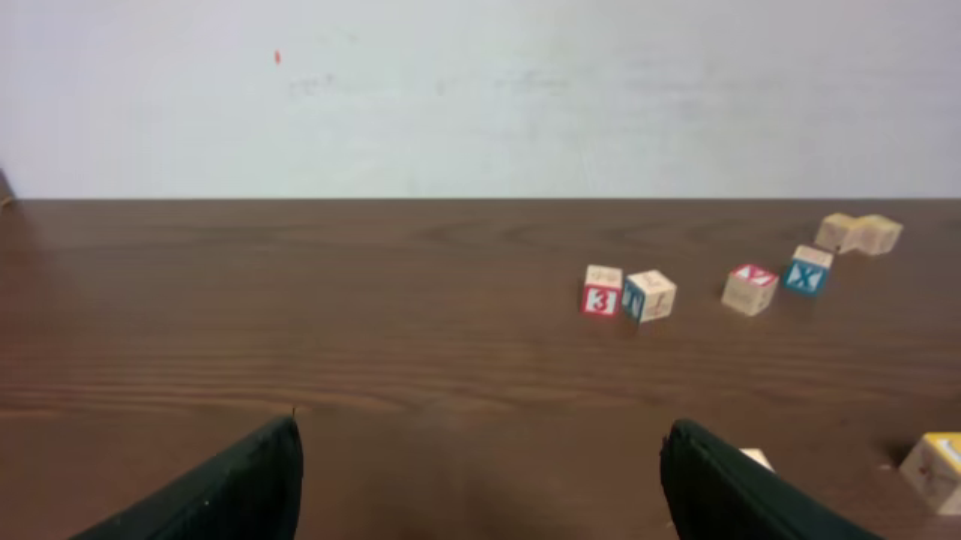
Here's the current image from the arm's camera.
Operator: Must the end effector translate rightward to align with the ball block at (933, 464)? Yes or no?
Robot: Yes.
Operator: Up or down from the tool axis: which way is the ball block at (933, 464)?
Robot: down
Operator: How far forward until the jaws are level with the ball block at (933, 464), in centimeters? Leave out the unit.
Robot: 12.1
